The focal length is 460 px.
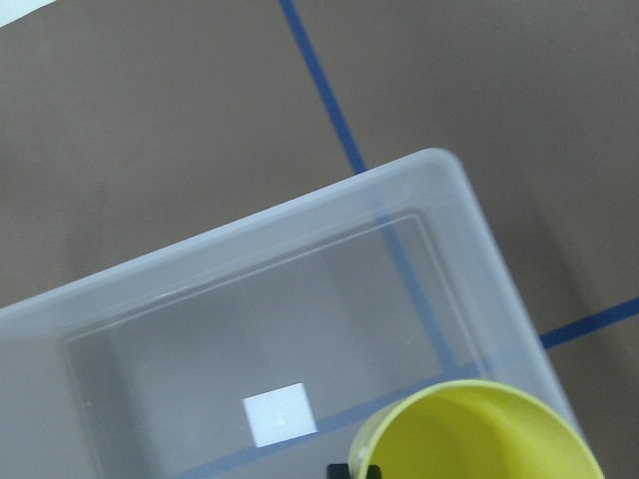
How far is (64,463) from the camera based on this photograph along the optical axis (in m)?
0.293

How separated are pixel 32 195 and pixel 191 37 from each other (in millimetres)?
162

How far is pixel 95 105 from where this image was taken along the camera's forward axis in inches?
13.35

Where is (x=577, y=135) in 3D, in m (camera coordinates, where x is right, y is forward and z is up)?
(0.158, 0.284, 0.066)

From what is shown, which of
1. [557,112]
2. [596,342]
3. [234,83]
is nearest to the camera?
[596,342]

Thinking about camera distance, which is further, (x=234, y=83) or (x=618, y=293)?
(x=234, y=83)

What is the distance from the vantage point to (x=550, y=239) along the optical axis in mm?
279

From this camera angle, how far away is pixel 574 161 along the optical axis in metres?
0.282

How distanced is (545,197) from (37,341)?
338 millimetres

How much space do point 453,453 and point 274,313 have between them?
12.7cm

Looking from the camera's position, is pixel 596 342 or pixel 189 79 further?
pixel 189 79

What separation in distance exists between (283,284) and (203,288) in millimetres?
53

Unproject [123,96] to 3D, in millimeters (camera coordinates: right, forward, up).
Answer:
(-142, 336, 106)

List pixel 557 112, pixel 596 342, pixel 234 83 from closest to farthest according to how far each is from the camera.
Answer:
1. pixel 596 342
2. pixel 557 112
3. pixel 234 83

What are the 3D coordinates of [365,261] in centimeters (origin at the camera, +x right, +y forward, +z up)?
(2.8, 28.7, -1.2)

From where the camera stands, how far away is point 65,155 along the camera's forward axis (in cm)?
33.7

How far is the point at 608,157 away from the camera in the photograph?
27.9 centimetres

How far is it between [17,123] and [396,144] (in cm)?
28.2

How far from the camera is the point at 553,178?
0.929ft

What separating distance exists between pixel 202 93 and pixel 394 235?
0.168 metres

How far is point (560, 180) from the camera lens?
28.2 cm

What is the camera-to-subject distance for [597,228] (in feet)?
0.905
